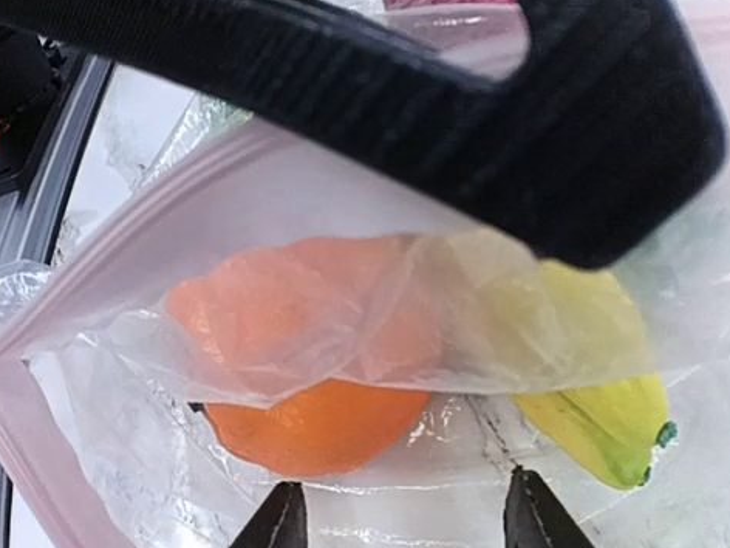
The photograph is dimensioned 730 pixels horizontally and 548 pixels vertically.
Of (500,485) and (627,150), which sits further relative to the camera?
(500,485)

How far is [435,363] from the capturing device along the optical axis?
0.393 ft

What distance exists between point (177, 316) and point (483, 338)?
7.1cm

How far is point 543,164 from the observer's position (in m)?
0.03

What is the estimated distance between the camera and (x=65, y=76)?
1.102 ft

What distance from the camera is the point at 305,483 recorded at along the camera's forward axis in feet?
0.51

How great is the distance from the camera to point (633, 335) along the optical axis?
0.12m

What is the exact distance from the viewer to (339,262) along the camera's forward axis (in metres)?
0.12

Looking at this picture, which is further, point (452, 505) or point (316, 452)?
point (452, 505)

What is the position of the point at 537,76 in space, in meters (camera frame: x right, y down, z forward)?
(0.011, -0.013, 0.032)

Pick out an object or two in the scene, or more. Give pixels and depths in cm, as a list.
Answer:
- yellow banana (608, 409): 11.6 cm
- orange ball (317, 412): 11.7 cm

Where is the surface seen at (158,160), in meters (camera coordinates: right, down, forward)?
(-0.111, -0.059, 0.267)

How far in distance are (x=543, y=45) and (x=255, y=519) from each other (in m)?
0.08

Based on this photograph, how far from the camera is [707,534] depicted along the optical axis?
126 millimetres

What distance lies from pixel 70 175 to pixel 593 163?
1.002 feet

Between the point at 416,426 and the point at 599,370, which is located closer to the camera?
the point at 599,370

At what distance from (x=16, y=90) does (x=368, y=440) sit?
33.4cm

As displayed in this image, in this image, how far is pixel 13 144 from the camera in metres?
0.28
